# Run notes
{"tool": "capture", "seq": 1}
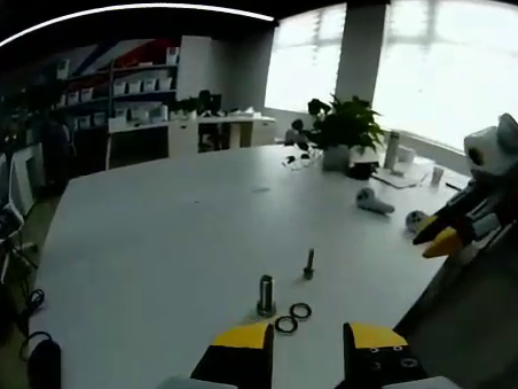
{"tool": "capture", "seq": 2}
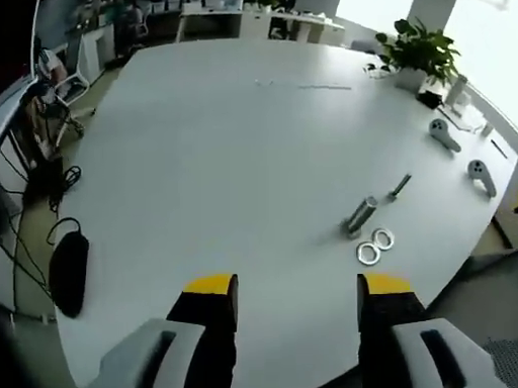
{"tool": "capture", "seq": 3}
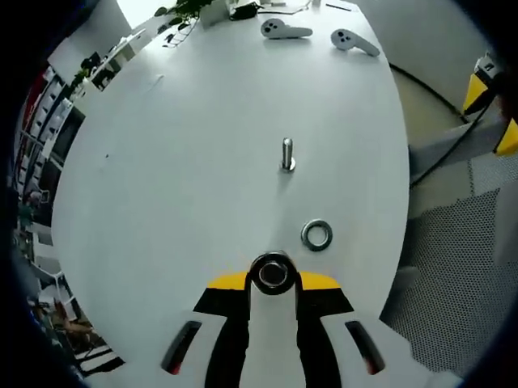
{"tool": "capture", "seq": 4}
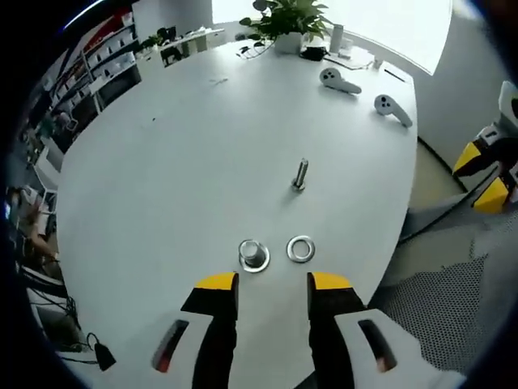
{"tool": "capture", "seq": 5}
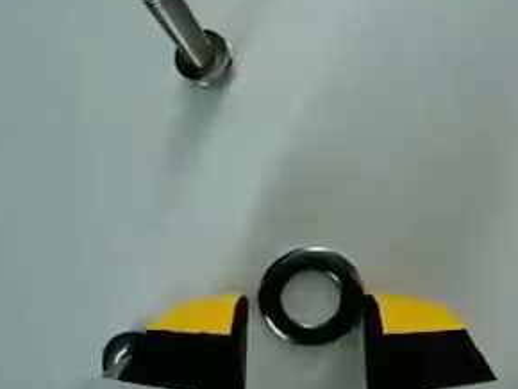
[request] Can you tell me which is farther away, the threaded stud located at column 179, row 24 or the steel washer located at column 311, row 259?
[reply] The steel washer
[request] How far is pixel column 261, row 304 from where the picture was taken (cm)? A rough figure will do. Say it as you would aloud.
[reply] Thirteen centimetres
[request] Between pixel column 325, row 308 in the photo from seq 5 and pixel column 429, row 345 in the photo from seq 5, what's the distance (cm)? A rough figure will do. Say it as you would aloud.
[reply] Six centimetres
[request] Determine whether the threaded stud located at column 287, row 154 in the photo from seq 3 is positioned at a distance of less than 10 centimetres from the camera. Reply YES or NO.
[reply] NO
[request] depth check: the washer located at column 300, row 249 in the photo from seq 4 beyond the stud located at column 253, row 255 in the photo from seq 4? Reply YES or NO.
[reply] YES
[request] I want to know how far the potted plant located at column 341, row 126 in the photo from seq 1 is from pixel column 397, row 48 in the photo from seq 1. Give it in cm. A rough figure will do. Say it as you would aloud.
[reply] Two hundred nineteen centimetres
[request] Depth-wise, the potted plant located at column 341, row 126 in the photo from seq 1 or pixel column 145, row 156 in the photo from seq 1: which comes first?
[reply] The potted plant located at column 341, row 126 in the photo from seq 1
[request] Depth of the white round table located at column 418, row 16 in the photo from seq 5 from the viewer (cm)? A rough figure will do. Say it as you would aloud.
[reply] Thirteen centimetres
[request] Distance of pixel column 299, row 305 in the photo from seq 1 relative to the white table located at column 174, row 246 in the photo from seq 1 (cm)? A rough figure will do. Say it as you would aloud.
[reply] Twenty-nine centimetres
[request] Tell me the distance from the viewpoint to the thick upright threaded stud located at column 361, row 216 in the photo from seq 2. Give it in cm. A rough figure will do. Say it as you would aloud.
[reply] Twenty-three centimetres
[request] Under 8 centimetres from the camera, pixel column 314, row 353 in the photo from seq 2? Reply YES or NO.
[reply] NO
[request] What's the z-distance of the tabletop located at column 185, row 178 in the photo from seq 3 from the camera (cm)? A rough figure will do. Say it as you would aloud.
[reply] Twenty-two centimetres
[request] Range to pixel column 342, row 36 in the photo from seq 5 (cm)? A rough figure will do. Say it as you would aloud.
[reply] Thirteen centimetres
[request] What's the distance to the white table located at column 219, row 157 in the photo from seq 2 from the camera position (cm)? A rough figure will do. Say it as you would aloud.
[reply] Thirty-three centimetres
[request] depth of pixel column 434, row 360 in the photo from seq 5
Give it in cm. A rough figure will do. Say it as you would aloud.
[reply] Seven centimetres
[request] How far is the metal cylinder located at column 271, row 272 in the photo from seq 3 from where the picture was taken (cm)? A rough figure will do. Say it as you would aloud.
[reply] Twelve centimetres
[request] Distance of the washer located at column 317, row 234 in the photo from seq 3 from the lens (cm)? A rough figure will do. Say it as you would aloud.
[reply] Nineteen centimetres
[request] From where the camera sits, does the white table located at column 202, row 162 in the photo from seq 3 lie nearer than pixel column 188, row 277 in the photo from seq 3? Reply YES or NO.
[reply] NO
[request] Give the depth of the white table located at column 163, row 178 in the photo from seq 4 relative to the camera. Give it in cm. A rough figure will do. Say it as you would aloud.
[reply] Twenty-six centimetres
